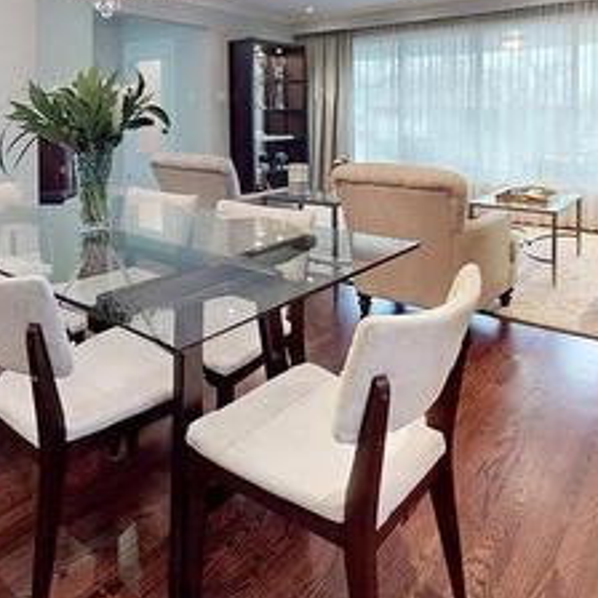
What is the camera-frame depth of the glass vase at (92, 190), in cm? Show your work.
Edge pixels: (94, 150), (94, 228)
True span parallel to the image plane ≈ 29.4 cm
Apparent span = 228 - 150 = 78 px
Focal length ≈ 670 px
Distance = focal length × true span / apparent span = 670 × 29.4 / 78 = 252.5 cm
